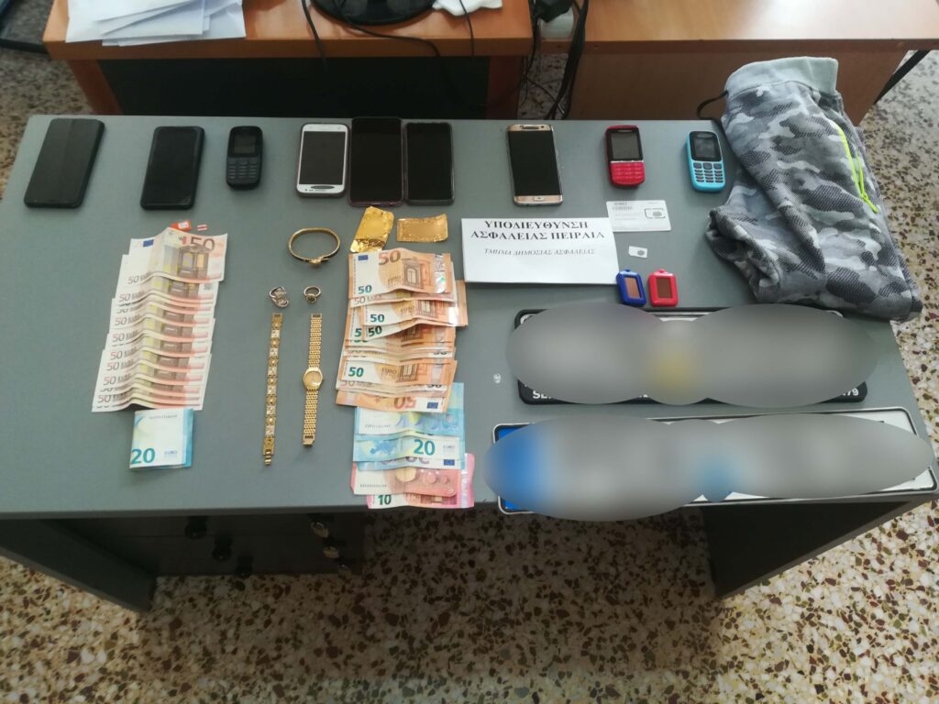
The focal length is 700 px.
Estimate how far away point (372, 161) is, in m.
1.036
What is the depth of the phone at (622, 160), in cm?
105.4
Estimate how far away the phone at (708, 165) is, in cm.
105.2
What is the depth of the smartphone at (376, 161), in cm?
104.1
